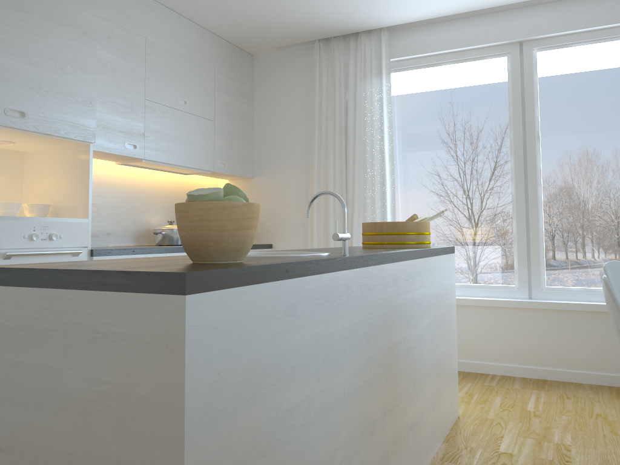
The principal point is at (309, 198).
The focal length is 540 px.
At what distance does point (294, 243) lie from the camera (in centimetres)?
469

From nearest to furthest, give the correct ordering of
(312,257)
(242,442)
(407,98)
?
(242,442)
(312,257)
(407,98)

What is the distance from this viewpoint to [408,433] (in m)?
2.11

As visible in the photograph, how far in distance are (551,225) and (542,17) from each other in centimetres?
152

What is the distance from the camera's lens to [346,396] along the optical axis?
1.56m

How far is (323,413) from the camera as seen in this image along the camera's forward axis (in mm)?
1414

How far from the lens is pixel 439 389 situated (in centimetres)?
262

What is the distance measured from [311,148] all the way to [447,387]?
2.42 m

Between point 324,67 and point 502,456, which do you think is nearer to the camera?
point 502,456

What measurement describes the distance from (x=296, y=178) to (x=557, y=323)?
7.67ft

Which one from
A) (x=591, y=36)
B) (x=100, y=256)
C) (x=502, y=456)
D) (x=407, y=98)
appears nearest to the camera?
(x=502, y=456)

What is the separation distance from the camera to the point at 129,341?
38.6 inches

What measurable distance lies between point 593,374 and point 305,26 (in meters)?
3.31

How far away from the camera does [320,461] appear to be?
1.39m

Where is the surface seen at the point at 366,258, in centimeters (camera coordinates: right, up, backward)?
(18, -20, -175)

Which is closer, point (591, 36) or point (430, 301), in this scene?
point (430, 301)

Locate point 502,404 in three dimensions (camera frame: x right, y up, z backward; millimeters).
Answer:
(1154, -1233, -3206)

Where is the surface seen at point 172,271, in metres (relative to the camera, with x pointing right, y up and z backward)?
(-0.25, -0.13, -0.96)

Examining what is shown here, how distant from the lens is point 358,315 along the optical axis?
5.47 ft

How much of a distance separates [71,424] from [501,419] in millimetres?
2566

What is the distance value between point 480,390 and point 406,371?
1663 mm

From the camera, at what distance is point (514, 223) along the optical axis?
3989 mm

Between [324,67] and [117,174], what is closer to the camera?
[117,174]
